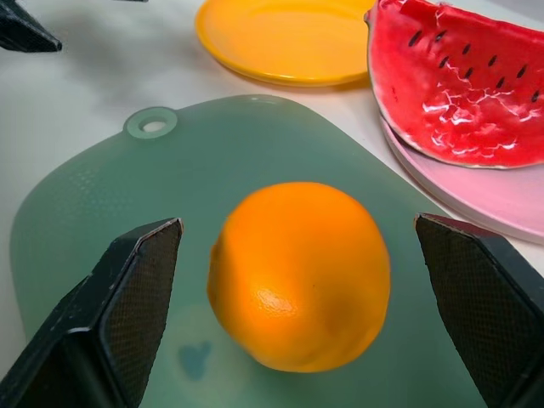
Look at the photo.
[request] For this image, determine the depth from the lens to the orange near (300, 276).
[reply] That's 10.0cm.
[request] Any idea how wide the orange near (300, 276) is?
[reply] Close to 6.1cm.
